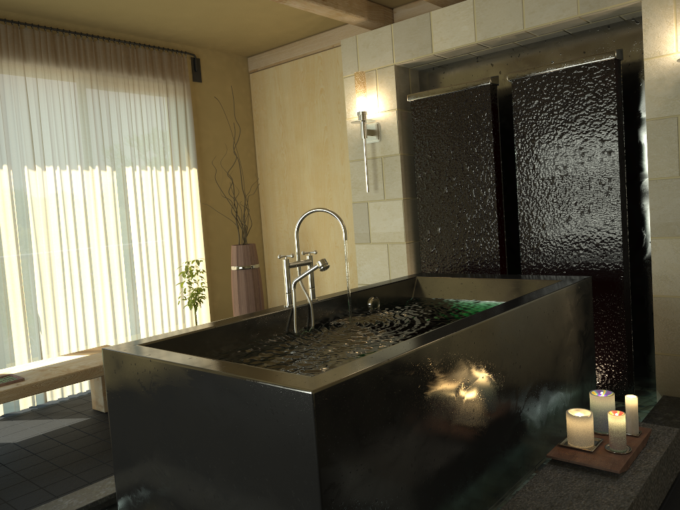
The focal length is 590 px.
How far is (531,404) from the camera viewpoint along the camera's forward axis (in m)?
2.48

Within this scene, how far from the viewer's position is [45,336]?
404 centimetres

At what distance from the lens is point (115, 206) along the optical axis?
443 cm

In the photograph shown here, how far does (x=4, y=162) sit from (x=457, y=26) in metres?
3.06

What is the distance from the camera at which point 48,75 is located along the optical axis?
4.06 metres

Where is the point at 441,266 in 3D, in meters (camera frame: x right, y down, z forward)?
(0.69, 0.14, 3.98)

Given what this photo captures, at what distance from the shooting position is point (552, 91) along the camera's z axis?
339 centimetres

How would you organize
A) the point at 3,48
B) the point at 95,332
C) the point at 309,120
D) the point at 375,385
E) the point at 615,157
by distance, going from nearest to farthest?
the point at 375,385, the point at 615,157, the point at 3,48, the point at 95,332, the point at 309,120

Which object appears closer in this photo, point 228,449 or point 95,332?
point 228,449

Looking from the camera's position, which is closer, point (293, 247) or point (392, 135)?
point (392, 135)

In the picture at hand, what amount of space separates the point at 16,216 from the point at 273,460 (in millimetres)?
3134

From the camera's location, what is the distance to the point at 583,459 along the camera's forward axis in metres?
2.12

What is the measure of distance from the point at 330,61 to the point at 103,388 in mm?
3013

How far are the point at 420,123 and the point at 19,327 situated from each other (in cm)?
300

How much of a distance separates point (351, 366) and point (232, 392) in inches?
13.7

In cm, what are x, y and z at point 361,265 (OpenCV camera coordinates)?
(16, 14, 441)

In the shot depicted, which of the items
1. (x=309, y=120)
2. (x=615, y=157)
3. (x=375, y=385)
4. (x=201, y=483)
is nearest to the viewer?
(x=375, y=385)

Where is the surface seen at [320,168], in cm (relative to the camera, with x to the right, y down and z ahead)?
(-17, -66, 502)

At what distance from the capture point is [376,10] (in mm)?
4245

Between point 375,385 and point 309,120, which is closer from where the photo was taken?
point 375,385

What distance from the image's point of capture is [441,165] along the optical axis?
12.8 ft

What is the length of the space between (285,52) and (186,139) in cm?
116

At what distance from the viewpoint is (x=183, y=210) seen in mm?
4884
